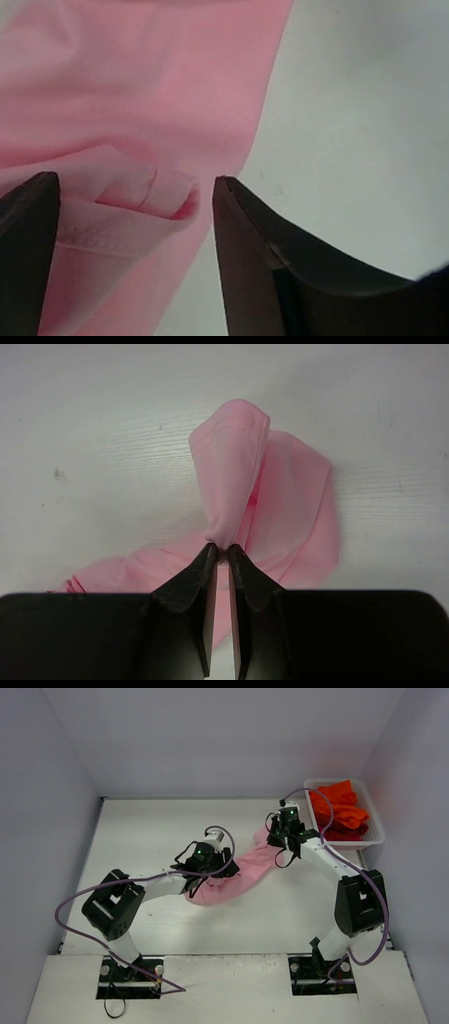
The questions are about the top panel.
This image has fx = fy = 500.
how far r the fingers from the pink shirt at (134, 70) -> The pink shirt at (134, 70) is located 65 mm from the end effector's fingertips.
